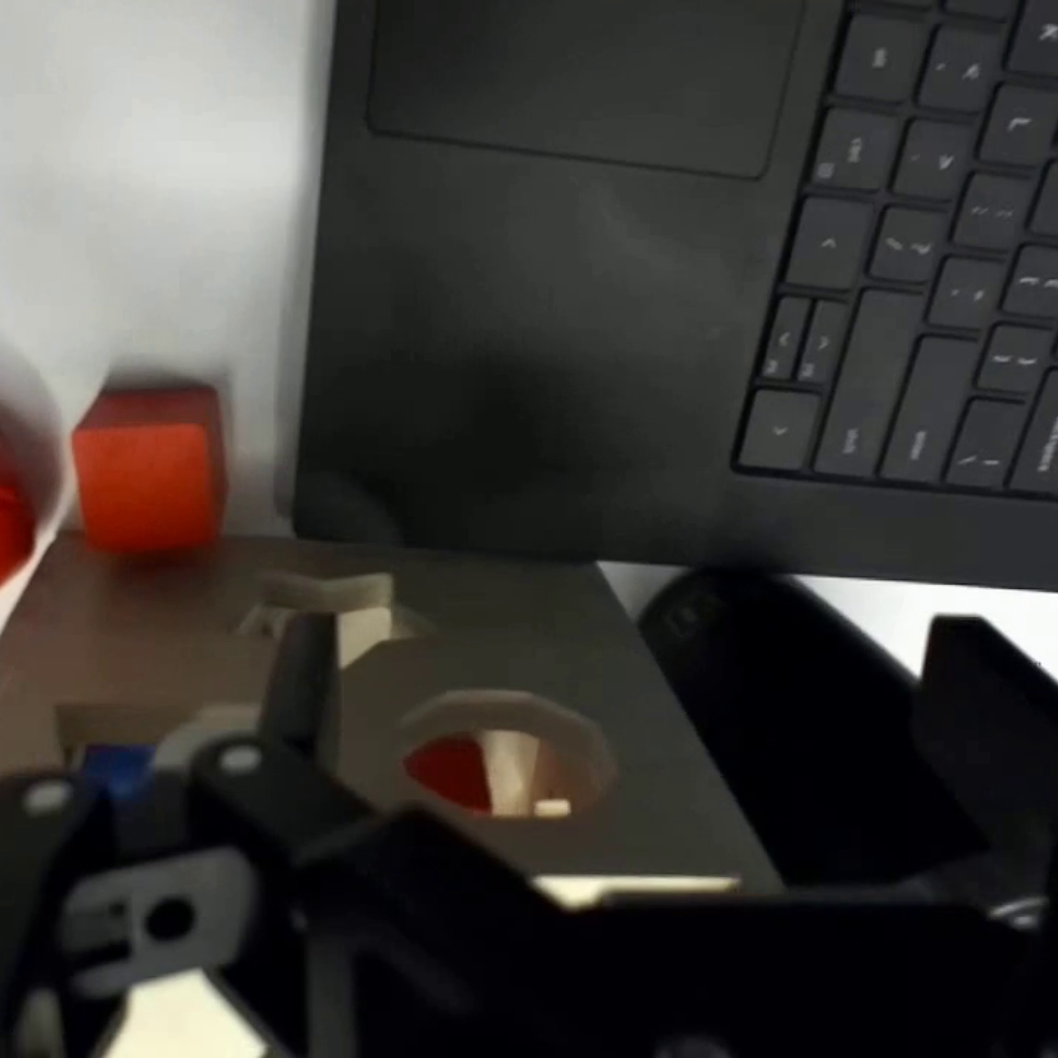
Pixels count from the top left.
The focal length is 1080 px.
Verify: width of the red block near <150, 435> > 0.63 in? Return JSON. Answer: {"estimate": true}
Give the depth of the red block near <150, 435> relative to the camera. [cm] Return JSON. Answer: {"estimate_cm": 23.0}
